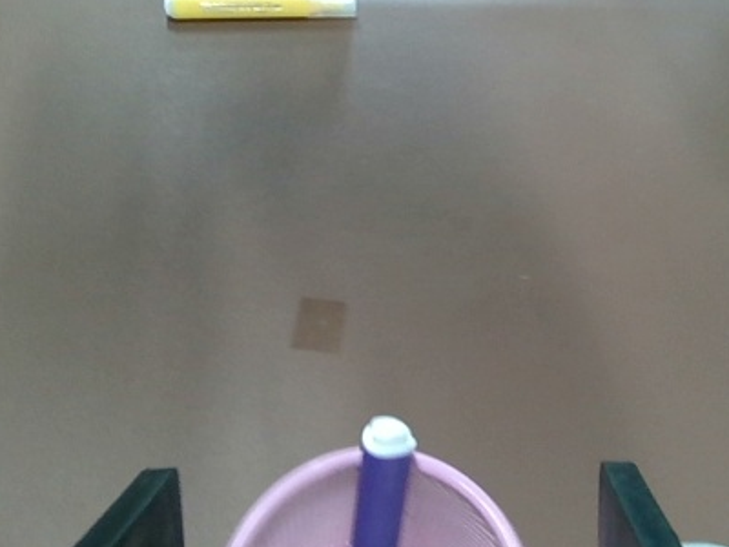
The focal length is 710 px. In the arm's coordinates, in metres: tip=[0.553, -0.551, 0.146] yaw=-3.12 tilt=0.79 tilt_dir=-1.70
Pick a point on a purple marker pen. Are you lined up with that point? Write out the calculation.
Purple marker pen: pixel (379, 529)
Going straight down, the gripper lands at: (389, 495)
Error right in the image ≈ -0.002 m
Error up in the image ≈ -0.005 m
Image right, in the arm's axes = (cos(yaw), sin(yaw)) = (cos(-3.12), sin(-3.12)) = (-1.000, -0.022)
Image up, in the arm's axes = (-sin(yaw), cos(yaw)) = (0.022, -1.000)
Move = error right × image right + error up × image up = -0.002 × (-1.000, -0.022) + (-0.005) × (0.022, -1.000) = (0.002, 0.005) m
New position = tip + move = (0.553, -0.551) + (0.002, 0.005) = (0.555, -0.546) m
Length of the move = √(0.002² + 0.005²) = 0.005 m
Lined up (within 0.02 m)? 0.005 < 0.02, so yes
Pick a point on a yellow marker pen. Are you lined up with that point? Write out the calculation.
Yellow marker pen: pixel (259, 6)
Going straight down, the gripper lands at: (389, 495)
Error right in the image ≈ -0.094 m
Error up in the image ≈ 0.380 m
Image right, in the arm's axes = (cos(yaw), sin(yaw)) = (cos(-3.12), sin(-3.12)) = (-1.000, -0.022)
Image up, in the arm's axes = (-sin(yaw), cos(yaw)) = (0.022, -1.000)
Move = error right × image right + error up × image up = -0.094 × (-1.000, -0.022) + 0.380 × (0.022, -1.000) = (0.102, -0.378) m
New position = tip + move = (0.553, -0.551) + (0.102, -0.378) = (0.655, -0.929) m
Length of the move = √(0.102² + (-0.378)²) = 0.392 m
Lined up (within 0.02 m)? 0.392 ≥ 0.02, so no
